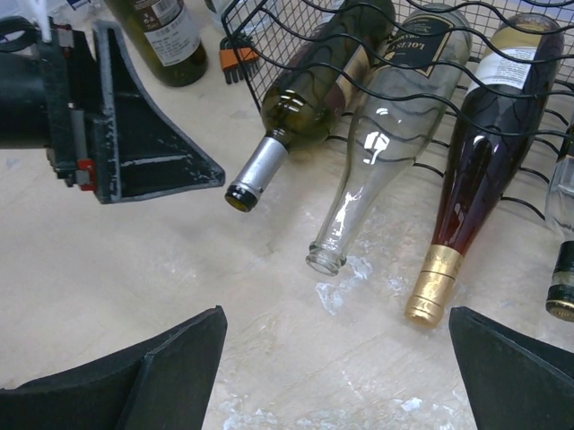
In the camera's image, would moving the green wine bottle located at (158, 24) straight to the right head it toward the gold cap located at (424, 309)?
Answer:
yes
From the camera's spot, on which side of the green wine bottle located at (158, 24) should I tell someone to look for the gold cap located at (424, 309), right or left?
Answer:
right
